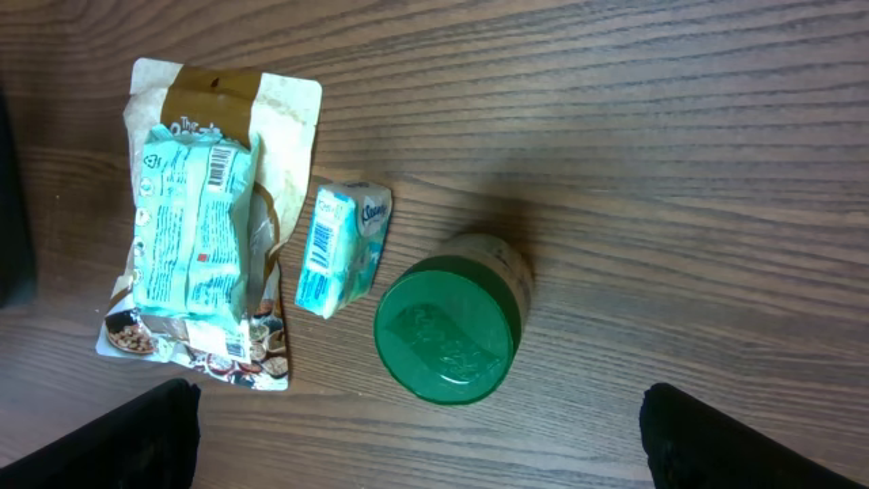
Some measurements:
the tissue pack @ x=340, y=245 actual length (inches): 3
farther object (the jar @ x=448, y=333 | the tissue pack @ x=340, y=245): tissue pack
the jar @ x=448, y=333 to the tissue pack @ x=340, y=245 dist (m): 0.08
